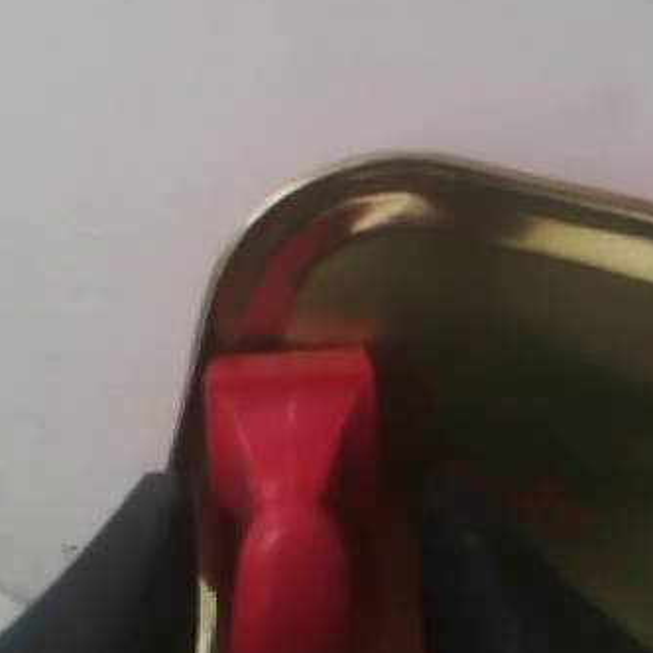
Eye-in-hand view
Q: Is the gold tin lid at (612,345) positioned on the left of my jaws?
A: No.
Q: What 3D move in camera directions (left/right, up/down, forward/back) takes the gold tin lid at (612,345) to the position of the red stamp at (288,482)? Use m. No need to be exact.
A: 0.04 left; 0.01 down; 0.03 back
